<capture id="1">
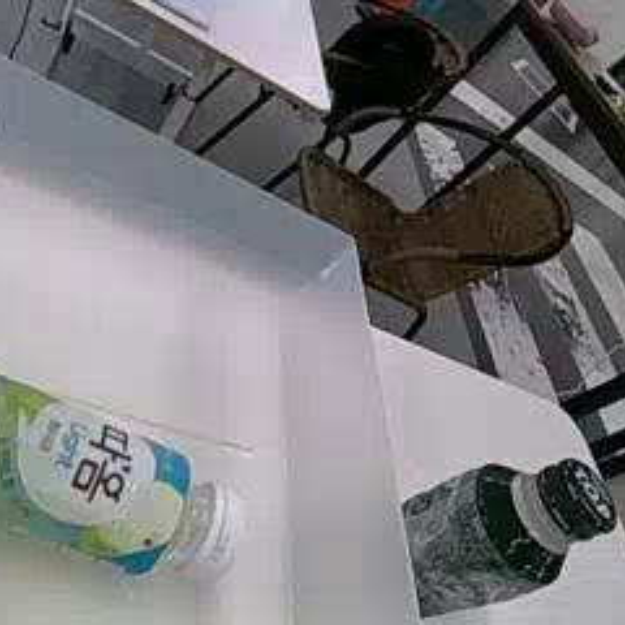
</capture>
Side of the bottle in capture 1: right.
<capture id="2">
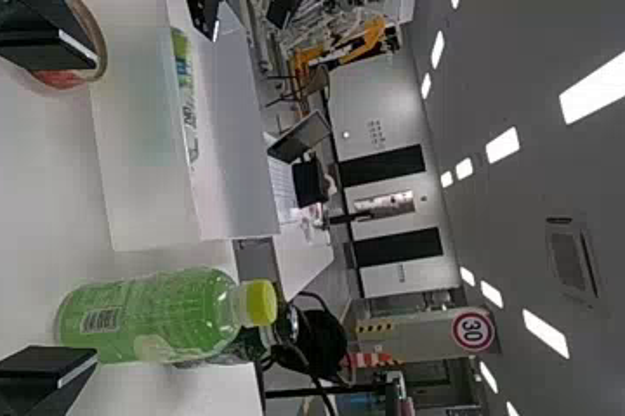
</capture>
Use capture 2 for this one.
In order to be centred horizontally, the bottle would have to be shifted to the right.
